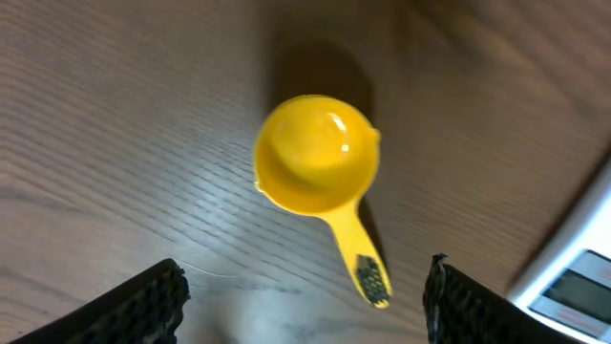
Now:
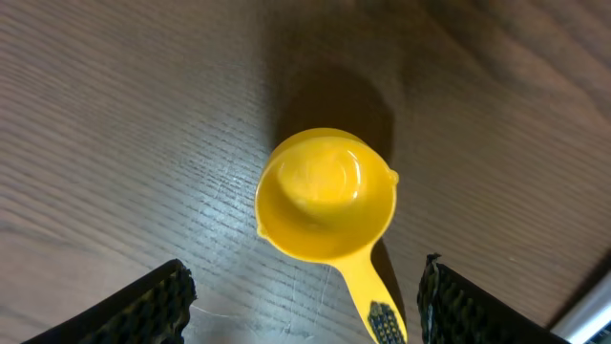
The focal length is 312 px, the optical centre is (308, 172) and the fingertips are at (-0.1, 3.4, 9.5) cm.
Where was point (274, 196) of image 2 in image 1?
[269, 156]
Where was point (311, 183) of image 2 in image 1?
[301, 147]
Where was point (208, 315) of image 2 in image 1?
[209, 276]
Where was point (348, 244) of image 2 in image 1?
[336, 199]
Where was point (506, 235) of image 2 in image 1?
[473, 194]
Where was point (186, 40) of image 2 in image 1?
[187, 17]
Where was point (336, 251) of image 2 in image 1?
[325, 206]
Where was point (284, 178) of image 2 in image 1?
[277, 141]
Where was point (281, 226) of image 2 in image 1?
[276, 184]
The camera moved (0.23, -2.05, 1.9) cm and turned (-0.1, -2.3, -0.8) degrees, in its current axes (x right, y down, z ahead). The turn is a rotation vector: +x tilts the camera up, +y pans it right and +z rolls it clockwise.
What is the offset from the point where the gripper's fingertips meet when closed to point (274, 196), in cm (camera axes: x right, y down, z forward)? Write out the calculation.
In image 1: (269, 156)
Lens distortion: small
With the camera's turn undone = (269, 156) rotated by (0.1, 2.3, 0.8) degrees = (282, 155)
Parallax in y = 155 − 196 = -41 px
Pixels from centre = 155 − 172 = -17 px
Depth = (focal length × move down − pixels from centre × move ahead) ÷ parallax = (312 × (-2.05) − (-17) × 1.9) ÷ (-41) = (-639.6 − (-32.3)) ÷ (-41) = -607.3 ÷ (-41) = 14.8 cm
Right of the camera = (x − centre x) × depth ÷ focal length = (274 − 308) × 14.8 ÷ 312 = -1.6 cm
Down from the camera = (y − centre y) × depth ÷ focal length = (196 − 172) × 14.8 ÷ 312 = 1.1 cm
From the fingertips = (right, down, depth) − fingertips = (-1.6, 1.1, 14.8) − (-0.1, 3.4, 9.5) = (-1.5, -2.3, 5.3) cm
Between the fingers? no
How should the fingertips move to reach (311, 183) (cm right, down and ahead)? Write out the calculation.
In image 1: (301, 147)
Lens distortion: small
With the camera's turn undone = (301, 147) rotated by (0.1, 2.3, 0.8) degrees = (314, 146)
Parallax in y = 146 − 183 = -37 px
Pixels from centre = 146 − 172 = -26 px
Depth = (focal length × move down − pixels from centre × move ahead) ÷ parallax = (312 × (-2.05) − (-26) × 1.9) ÷ (-37) = (-639.6 − (-49.4)) ÷ (-37) = -590.2 ÷ (-37) = 16.0 cm
Right of the camera = (x − centre x) × depth ÷ focal length = (311 − 308) × 16.0 ÷ 312 = 0.2 cm
Down from the camera = (y − centre y) × depth ÷ focal length = (183 − 172) × 16.0 ÷ 312 = 0.6 cm
From the fingertips = (right, down, depth) − fingertips = (0.2, 0.6, 16.0) − (-0.1, 3.4, 9.5) = (0.3, -2.8, 6.5) cm
Between the fingers? no
